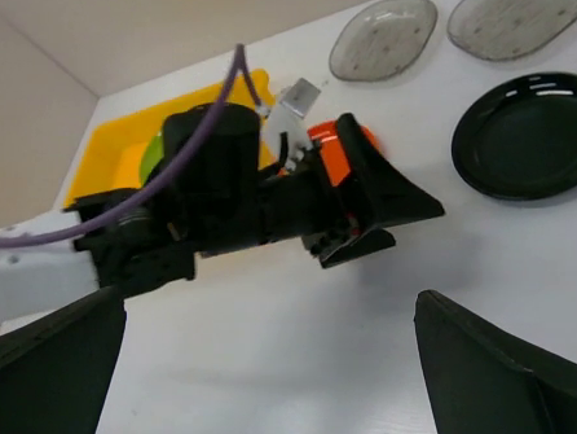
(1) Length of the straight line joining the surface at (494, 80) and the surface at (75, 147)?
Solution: The surface at (494, 80) and the surface at (75, 147) sit about 80.4 cm from each other.
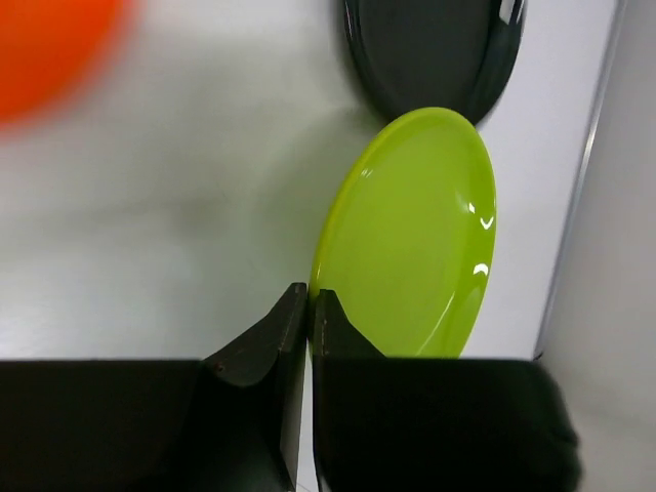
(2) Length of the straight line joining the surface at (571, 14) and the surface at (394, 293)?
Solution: The surface at (571, 14) and the surface at (394, 293) sit about 32.4 cm from each other.
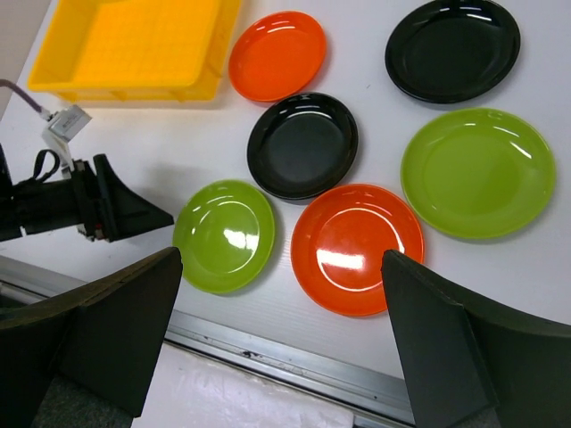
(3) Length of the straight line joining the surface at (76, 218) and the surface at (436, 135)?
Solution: The surface at (76, 218) and the surface at (436, 135) sit about 42.6 cm from each other.
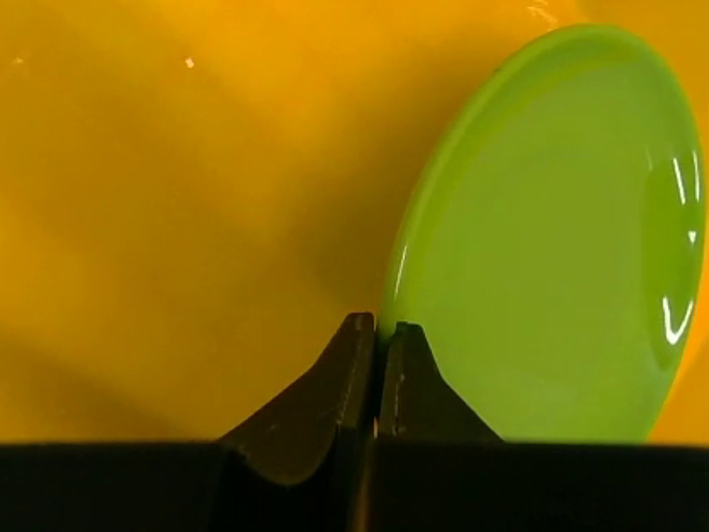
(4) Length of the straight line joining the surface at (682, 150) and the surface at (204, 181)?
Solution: The surface at (682, 150) and the surface at (204, 181) sit about 15.0 cm from each other.
